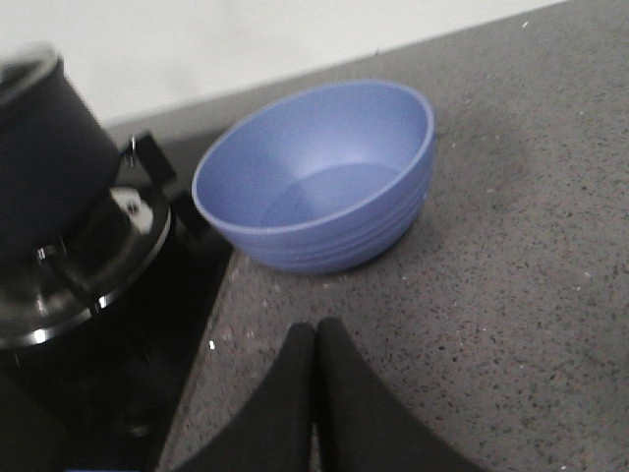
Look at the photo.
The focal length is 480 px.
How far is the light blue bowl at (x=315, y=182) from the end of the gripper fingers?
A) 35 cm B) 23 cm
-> B
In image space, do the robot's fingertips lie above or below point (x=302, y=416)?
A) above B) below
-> A
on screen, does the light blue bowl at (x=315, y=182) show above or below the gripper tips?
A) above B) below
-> A
